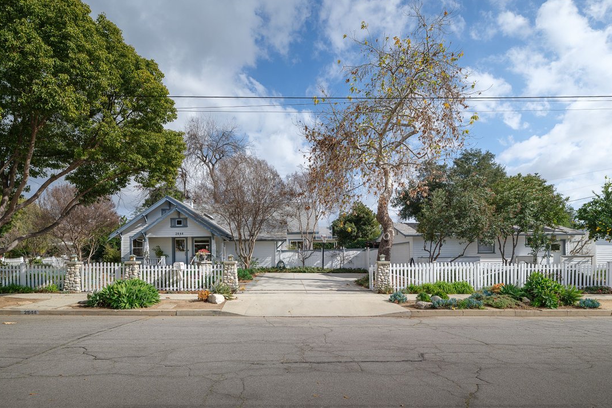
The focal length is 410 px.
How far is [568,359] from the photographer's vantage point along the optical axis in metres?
6.77

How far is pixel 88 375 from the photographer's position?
18.9 feet

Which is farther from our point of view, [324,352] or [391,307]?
[391,307]

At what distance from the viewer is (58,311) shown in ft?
39.1

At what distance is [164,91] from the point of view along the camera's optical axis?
50.3 ft

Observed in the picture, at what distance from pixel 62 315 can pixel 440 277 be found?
43.2ft

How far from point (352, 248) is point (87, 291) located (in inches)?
890

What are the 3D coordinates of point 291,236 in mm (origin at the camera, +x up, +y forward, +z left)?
(-2941, 37056, 1305)

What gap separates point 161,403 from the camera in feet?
15.5

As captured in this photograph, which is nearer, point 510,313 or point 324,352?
point 324,352

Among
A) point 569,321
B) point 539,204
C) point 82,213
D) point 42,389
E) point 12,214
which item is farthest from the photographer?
point 82,213

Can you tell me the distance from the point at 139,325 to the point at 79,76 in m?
7.80

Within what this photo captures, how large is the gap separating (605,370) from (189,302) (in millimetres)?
11118

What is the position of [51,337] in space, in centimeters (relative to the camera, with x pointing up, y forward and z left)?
(-271, 836, 517)

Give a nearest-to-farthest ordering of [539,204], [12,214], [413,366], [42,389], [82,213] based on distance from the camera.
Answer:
[42,389], [413,366], [12,214], [539,204], [82,213]

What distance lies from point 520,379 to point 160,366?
5.20m

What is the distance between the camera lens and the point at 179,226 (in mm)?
26687

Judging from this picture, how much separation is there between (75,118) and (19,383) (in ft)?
30.5

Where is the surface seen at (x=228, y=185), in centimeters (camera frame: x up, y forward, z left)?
(110, 2401, 451)

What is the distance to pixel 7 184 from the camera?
14879 millimetres

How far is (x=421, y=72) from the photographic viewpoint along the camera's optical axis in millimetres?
17487

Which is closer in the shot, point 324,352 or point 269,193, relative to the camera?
point 324,352

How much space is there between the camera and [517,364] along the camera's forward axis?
6.48 meters
